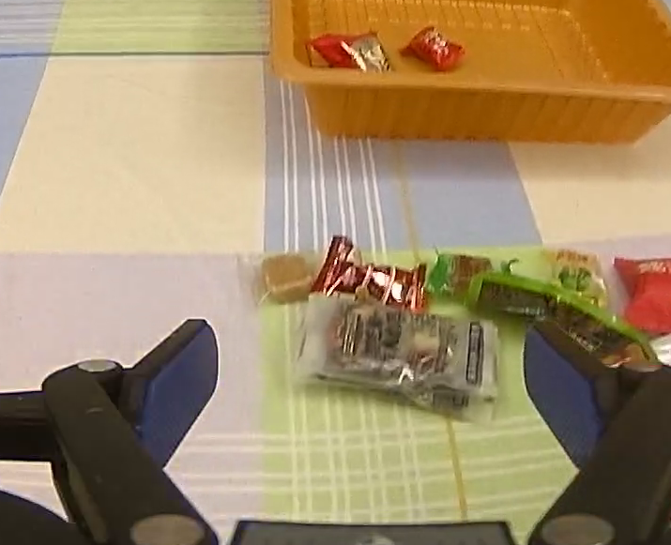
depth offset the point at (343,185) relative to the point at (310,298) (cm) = 7
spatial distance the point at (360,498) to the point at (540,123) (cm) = 24
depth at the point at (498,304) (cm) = 31
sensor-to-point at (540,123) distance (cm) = 39
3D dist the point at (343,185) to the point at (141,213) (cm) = 11
